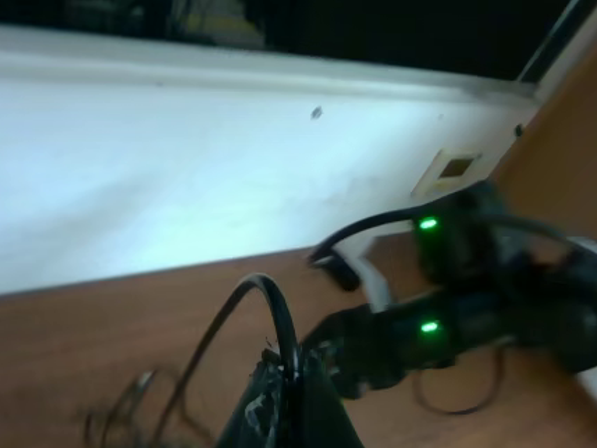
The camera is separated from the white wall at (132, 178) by 24 inches.
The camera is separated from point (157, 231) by 28 inches.
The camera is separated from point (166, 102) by 22 inches.
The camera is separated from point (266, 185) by 30 inches.
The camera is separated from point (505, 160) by 41 inches.
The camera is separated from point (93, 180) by 23 inches.
